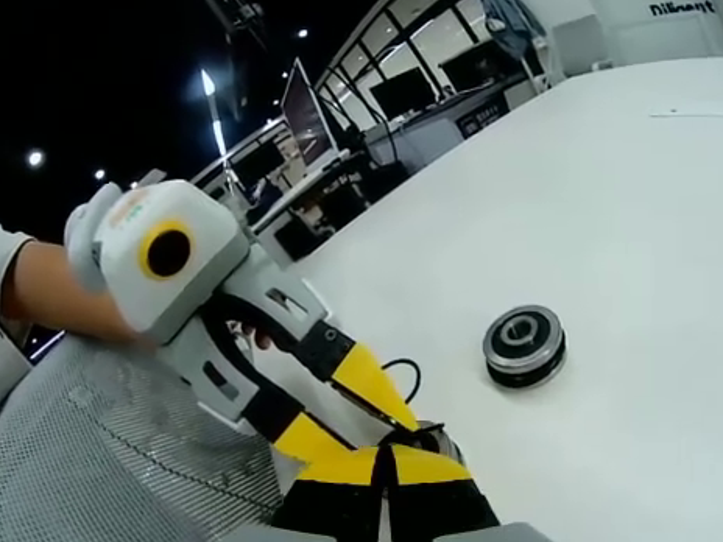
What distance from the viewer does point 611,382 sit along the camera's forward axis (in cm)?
11.0

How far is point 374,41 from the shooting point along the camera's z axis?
3.624 meters

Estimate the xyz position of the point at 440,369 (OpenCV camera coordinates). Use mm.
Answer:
(47, 59, 188)

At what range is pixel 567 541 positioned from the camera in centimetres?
6.8

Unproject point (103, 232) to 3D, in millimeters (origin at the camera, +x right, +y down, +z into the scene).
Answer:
(-123, -20, 122)

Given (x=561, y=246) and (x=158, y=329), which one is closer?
(x=158, y=329)

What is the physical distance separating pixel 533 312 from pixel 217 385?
16.3 cm

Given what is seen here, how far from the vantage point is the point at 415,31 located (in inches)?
124.25

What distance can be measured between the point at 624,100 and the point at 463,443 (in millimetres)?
618

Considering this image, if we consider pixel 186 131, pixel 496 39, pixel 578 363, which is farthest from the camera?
pixel 186 131

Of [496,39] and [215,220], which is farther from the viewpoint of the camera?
[496,39]

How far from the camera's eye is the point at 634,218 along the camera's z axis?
177 mm

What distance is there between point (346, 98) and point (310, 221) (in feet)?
7.025

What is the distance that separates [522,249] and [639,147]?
213mm

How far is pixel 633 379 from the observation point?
0.102 m

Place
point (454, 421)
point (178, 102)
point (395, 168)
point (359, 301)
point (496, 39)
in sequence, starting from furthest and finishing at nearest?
point (178, 102) > point (395, 168) > point (496, 39) > point (359, 301) > point (454, 421)

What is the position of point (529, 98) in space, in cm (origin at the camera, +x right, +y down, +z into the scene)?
(115.2, -123.0, 187.4)

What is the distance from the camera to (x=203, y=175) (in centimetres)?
435.3

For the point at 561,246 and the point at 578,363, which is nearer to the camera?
the point at 578,363

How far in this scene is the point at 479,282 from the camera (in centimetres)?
23.8

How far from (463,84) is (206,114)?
3.230m

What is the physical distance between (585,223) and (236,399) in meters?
0.263

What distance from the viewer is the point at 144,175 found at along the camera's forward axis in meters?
3.861
